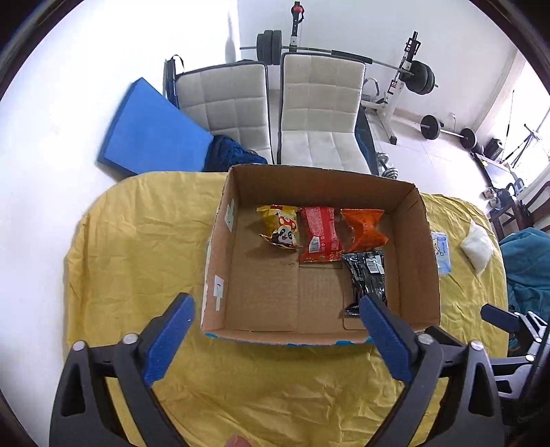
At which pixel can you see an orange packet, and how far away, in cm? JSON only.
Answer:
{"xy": [362, 229], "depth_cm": 33.4}

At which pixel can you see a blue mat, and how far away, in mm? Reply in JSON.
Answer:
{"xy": [151, 127], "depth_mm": 487}

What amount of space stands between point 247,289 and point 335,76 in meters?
0.93

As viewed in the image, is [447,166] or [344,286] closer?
[344,286]

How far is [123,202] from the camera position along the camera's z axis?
0.39 metres

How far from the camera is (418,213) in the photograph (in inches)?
12.04

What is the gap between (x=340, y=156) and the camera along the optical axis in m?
0.89

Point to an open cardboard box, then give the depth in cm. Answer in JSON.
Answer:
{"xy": [216, 261], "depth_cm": 27.9}

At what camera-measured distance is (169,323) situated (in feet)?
0.26

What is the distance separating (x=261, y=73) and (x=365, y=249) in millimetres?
699

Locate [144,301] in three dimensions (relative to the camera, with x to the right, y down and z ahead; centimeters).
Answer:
(-24.2, 12.4, 31.8)

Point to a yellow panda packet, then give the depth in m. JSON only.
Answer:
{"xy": [280, 229], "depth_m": 0.324}

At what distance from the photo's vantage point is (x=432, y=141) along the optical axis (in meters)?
1.67

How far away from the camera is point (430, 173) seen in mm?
1447

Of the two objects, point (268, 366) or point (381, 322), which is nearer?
point (381, 322)

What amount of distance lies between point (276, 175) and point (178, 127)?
50.2cm

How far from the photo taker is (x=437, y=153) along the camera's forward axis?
5.197 ft

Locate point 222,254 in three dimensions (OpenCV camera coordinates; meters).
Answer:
(-0.081, 0.031, 0.308)

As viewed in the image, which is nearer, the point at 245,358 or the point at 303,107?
the point at 245,358

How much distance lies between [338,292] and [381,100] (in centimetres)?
215.8

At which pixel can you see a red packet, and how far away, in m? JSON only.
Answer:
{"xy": [319, 234], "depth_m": 0.350}

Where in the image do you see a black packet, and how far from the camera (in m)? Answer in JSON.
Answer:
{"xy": [366, 275], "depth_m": 0.327}

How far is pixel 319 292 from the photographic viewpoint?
0.34 metres
